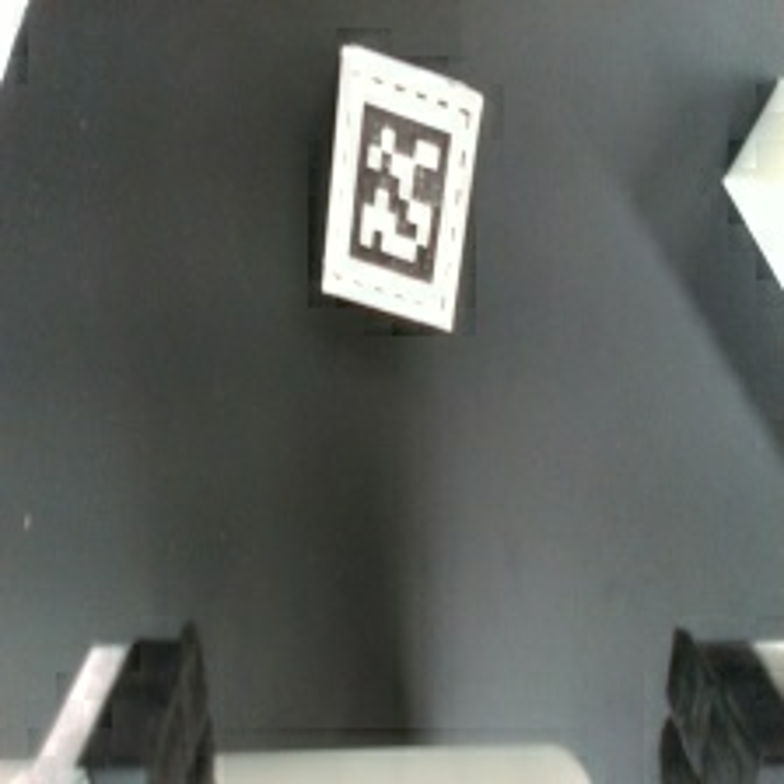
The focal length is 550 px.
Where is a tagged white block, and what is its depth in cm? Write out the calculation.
Pixel: (404, 155)
Edges: (334, 178), (465, 196)
Span in pixels = sqrt((465 - 334)^2 + (196 - 178)^2) = 132 px
True span ≈ 3.0 cm
Distance = focal length * true span / span in pixels = 550 * 3.0 / 132 = 12.5 cm
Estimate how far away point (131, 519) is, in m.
0.17
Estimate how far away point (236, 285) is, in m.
0.16
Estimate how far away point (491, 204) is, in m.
0.15
